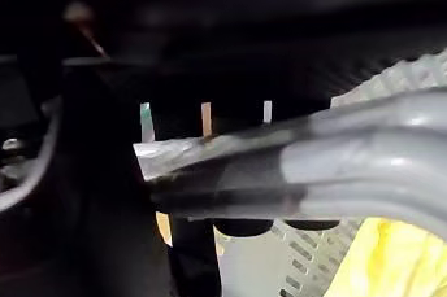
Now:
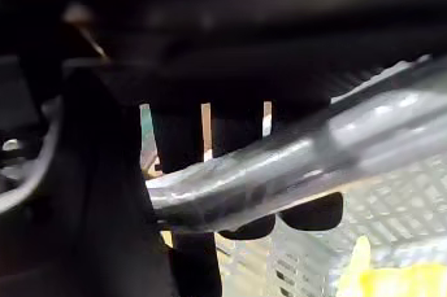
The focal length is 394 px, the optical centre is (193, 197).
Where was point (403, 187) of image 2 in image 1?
hidden
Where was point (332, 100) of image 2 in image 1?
on the gripper
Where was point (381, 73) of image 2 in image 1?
on the gripper
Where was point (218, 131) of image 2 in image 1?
on the gripper
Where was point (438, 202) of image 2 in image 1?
hidden
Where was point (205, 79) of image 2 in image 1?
on the gripper
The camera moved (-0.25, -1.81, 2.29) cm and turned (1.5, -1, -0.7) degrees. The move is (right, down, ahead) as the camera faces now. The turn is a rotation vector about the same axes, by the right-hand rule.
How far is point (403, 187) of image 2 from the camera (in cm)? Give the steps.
Match in image 1: hidden, so can't triangulate
Depth by eye ≈ 29.2 cm
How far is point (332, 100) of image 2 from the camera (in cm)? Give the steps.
Match in image 1: it moves with the camera, so can't triangulate
Depth by eye ≈ 7.3 cm
